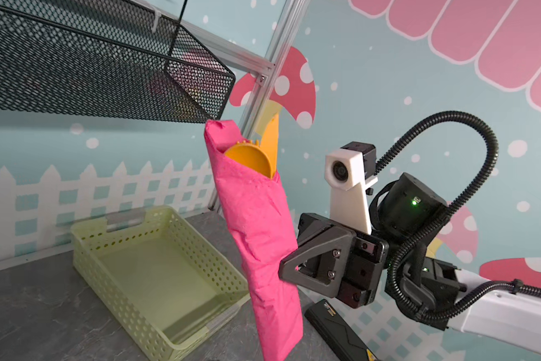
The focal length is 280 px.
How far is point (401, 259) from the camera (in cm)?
32.1
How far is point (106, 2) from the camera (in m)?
0.373
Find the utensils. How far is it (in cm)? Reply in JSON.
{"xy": [256, 161], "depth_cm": 20.5}
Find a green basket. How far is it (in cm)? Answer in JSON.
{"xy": [123, 254], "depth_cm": 59.0}
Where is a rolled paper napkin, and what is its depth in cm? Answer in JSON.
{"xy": [256, 219], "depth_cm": 21.0}
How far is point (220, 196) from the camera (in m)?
0.201
